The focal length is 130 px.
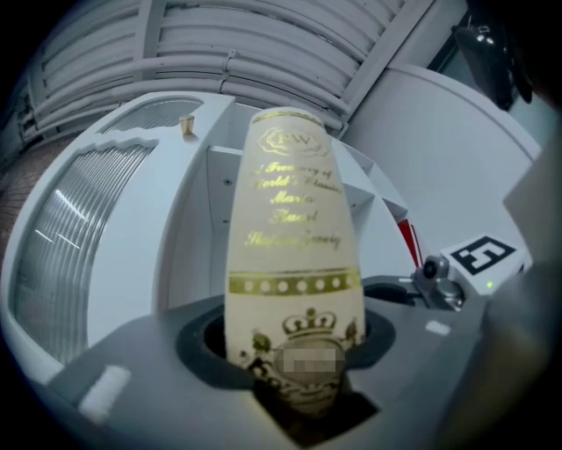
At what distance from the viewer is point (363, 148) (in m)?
0.935

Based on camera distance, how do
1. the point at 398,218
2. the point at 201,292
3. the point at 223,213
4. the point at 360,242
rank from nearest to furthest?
the point at 201,292 → the point at 223,213 → the point at 360,242 → the point at 398,218

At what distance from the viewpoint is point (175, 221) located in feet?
0.300

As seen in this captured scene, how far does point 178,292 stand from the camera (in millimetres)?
92

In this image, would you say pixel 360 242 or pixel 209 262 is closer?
pixel 209 262

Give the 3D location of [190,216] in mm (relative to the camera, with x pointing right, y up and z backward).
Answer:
(-106, 9, -134)

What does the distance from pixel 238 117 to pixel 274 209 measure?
1.530ft

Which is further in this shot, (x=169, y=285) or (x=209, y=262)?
(x=209, y=262)

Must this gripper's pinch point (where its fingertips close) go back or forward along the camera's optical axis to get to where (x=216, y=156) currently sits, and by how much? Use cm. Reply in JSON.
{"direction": "forward", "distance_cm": 5.8}

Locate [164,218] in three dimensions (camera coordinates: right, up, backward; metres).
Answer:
(-0.088, 0.004, -0.079)

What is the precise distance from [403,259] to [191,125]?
459 millimetres

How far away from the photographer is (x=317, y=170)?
0.259ft

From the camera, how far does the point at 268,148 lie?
82 millimetres

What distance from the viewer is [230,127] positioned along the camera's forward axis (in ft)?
1.215

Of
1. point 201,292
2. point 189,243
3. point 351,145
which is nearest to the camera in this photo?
point 189,243

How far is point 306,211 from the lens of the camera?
66 millimetres

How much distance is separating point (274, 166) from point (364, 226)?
1.149 feet

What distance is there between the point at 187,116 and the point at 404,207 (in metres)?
0.660

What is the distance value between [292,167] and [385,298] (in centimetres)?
16.6

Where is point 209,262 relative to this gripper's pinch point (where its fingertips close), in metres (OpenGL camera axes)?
(-0.182, -0.036, -0.172)

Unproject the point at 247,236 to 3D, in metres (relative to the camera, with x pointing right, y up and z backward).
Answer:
(-0.018, -0.006, -0.065)

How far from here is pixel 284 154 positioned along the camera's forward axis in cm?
7.9

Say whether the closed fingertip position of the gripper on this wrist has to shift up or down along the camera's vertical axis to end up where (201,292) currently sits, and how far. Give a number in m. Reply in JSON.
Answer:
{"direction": "down", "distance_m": 0.060}

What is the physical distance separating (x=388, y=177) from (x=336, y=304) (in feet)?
3.509

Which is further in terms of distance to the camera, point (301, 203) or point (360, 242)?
point (360, 242)

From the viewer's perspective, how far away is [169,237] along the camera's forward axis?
82 mm

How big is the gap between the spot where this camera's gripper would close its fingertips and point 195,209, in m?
0.145
